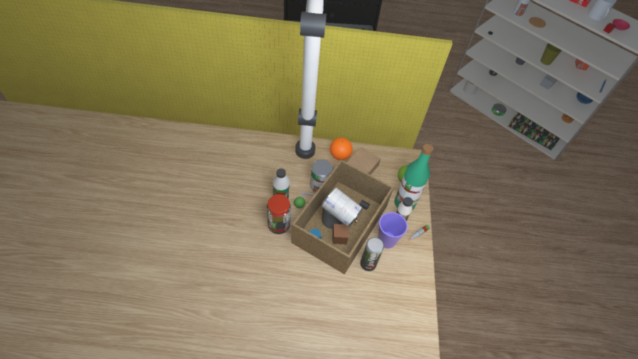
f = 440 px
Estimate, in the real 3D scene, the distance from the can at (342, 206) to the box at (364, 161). About 0.31 meters.
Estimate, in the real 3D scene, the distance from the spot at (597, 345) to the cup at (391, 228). About 1.28 meters.
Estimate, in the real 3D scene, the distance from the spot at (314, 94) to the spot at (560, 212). About 1.73 meters.
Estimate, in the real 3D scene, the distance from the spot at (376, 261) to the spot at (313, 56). About 0.63 meters.
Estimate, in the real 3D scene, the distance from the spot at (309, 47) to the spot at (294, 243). About 0.61 meters.
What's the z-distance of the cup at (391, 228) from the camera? About 1.45 meters.
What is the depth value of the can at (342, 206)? About 1.33 meters.
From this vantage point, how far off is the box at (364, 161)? About 1.59 meters.
